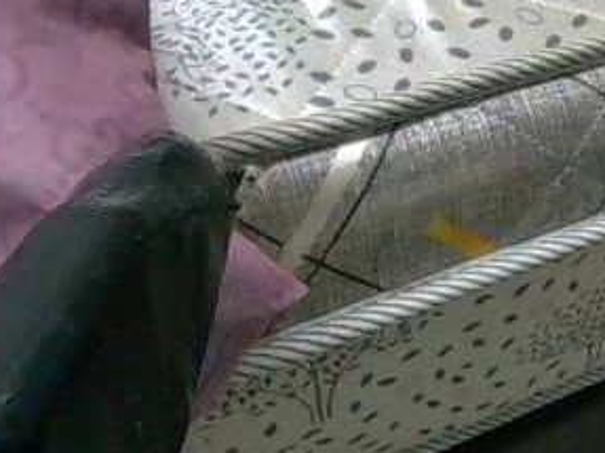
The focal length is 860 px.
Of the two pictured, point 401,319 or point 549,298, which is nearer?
point 401,319

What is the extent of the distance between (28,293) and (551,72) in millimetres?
278

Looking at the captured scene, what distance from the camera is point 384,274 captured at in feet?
1.051

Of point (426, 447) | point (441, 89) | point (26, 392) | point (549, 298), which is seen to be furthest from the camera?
point (426, 447)

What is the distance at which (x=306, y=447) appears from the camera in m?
0.377

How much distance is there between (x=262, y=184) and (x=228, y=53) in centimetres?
6.1

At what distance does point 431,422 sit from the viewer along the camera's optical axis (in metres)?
0.410

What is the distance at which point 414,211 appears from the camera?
31.1cm

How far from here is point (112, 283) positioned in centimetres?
7.2

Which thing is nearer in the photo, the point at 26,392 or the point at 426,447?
the point at 26,392

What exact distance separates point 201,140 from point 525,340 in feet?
0.595

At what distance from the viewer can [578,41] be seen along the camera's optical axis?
1.062ft

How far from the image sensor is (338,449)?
1.286 ft

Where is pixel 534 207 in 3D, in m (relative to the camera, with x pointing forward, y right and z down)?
(0.328, 0.090, -0.007)

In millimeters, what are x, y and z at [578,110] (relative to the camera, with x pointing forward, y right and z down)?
(318, 106, -44)

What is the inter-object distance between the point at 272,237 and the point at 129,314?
0.224 metres

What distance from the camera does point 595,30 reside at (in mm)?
331

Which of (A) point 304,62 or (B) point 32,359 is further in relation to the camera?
(A) point 304,62

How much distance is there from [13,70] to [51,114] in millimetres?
13

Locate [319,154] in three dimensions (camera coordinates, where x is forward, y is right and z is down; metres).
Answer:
(0.298, 0.006, -0.025)

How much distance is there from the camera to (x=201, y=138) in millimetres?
298

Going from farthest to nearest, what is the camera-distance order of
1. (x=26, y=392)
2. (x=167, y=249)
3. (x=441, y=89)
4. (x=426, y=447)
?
(x=426, y=447) > (x=441, y=89) > (x=167, y=249) > (x=26, y=392)

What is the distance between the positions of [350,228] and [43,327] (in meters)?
0.243
